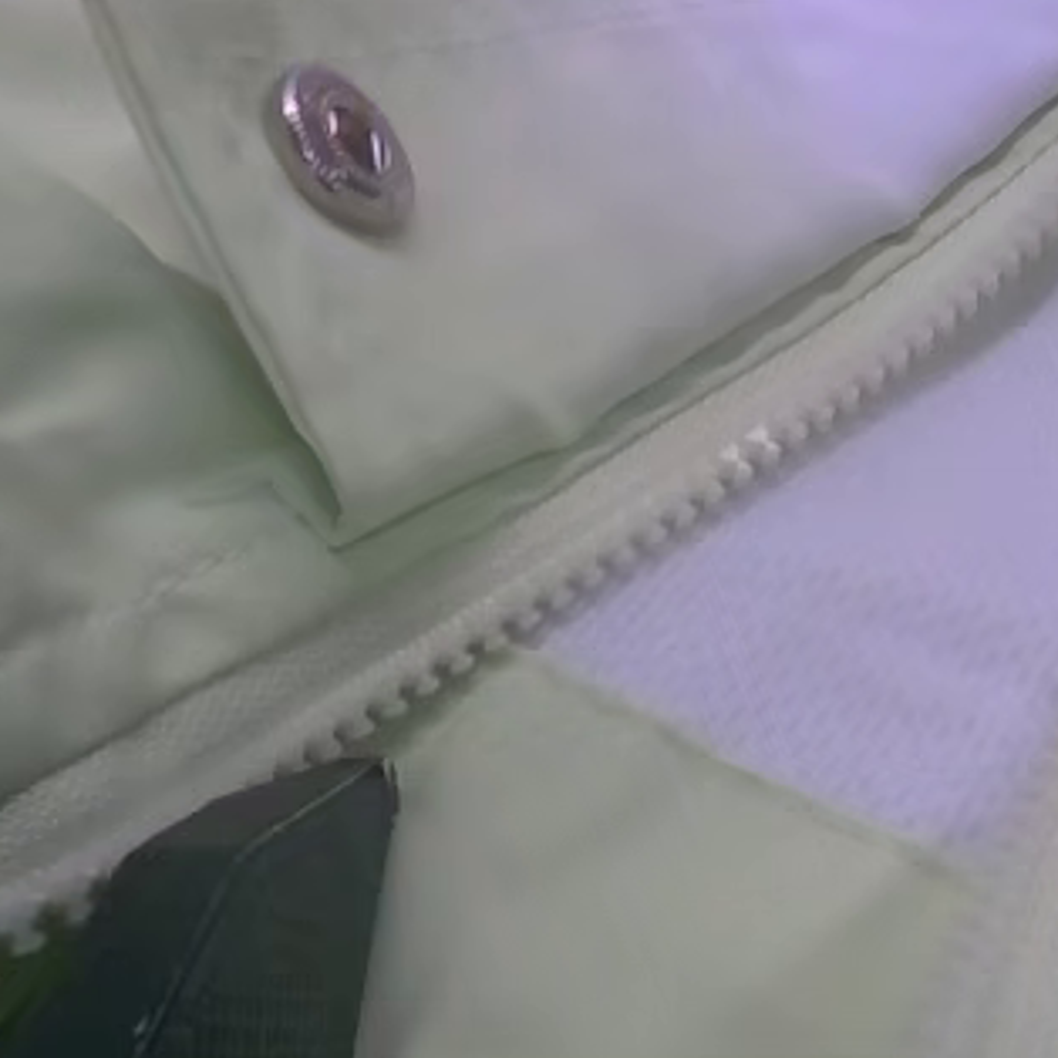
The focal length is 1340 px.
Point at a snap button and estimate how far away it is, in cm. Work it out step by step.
Pixel: (341, 146)
Edges: (293, 70), (388, 236)
Size in the image = sqrt((388 - 293)**2 + (236 - 70)**2) = 191 px
Physical size ~ 1.3 cm
Depth = focal length * physical size / size in the image = 1340 * 1.3 / 191 = 9.1 cm
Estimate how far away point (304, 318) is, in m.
0.092
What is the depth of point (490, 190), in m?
0.103
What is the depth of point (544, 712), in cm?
10.3
